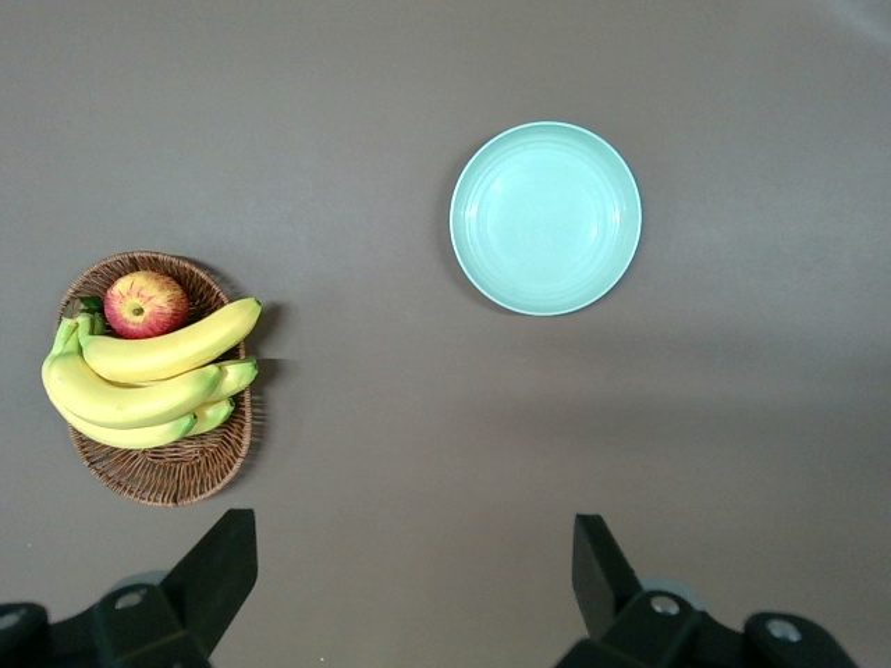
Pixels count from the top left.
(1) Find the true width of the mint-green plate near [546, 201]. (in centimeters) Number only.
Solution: 19.8
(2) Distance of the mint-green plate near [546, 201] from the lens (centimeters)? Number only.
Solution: 57.8
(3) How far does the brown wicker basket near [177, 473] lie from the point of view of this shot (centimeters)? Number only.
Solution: 60.6
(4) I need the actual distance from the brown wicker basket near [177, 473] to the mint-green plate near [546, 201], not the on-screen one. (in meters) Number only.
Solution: 0.510
